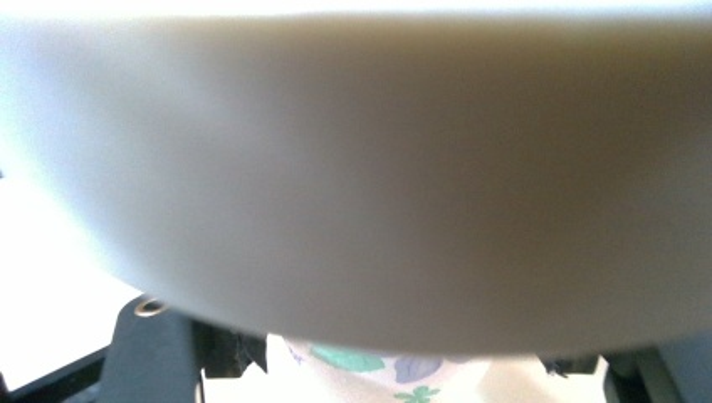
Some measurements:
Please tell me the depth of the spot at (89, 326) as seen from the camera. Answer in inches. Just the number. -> 8.5
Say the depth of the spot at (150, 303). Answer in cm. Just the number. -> 7.3
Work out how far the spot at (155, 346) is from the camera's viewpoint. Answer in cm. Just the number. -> 6.3
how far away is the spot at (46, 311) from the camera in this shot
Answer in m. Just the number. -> 0.224
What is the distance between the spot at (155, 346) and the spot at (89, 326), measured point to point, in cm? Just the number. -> 20.3
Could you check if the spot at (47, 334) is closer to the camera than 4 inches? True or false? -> False.
